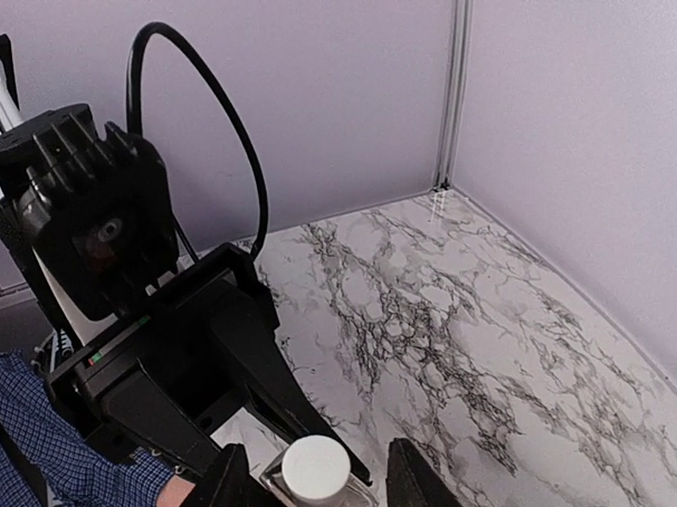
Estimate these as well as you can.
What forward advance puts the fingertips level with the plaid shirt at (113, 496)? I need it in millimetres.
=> Close to 119 millimetres.
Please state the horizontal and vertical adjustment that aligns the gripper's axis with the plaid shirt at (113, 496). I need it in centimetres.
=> The in-plane displacement from the gripper axis to the plaid shirt at (113, 496) amounts to 21.3 centimetres to the left and 27.4 centimetres down.
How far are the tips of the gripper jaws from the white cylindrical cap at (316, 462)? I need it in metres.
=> About 0.016 metres from the white cylindrical cap at (316, 462).
